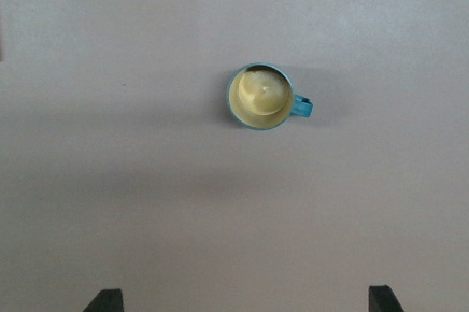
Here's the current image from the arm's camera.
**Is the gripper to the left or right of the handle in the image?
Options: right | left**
left

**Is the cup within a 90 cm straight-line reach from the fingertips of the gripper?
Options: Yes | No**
Yes

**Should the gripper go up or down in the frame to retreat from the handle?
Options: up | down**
down

